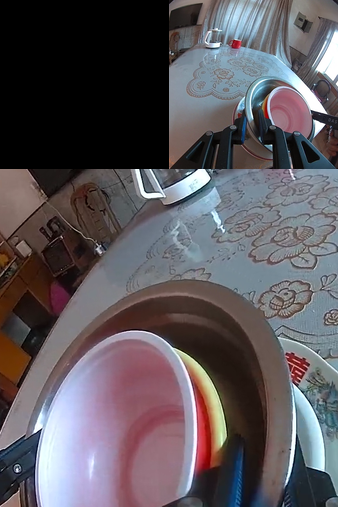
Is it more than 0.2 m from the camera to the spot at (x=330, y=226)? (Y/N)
Y.
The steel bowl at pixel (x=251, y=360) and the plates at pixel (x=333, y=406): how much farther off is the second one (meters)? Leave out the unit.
0.03
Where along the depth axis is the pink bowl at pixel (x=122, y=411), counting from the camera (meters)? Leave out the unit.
0.17
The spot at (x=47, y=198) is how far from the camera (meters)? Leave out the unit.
2.42
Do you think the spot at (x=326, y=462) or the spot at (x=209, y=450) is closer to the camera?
spot at (x=209, y=450)
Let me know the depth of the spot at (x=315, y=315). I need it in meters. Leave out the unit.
0.25
